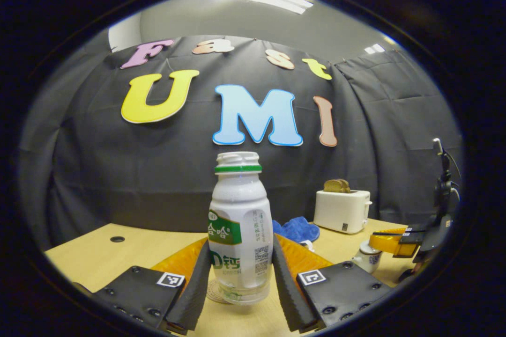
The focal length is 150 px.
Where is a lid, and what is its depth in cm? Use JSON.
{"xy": [236, 162], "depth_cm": 11.4}
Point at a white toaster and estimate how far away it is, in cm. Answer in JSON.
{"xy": [340, 207], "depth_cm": 46.0}
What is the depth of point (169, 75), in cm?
51.6
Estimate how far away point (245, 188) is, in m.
0.109
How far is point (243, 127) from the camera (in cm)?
56.0
